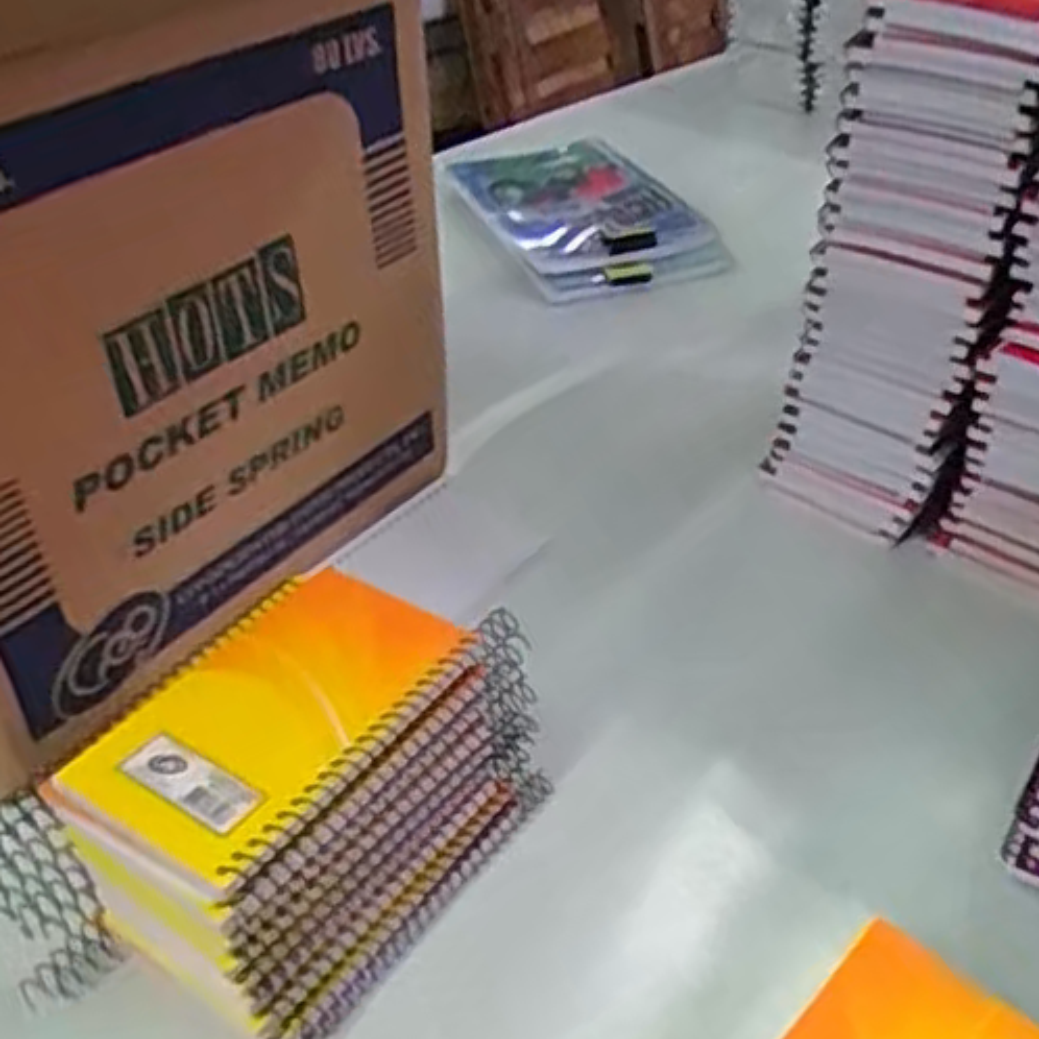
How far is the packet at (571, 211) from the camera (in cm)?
99.2
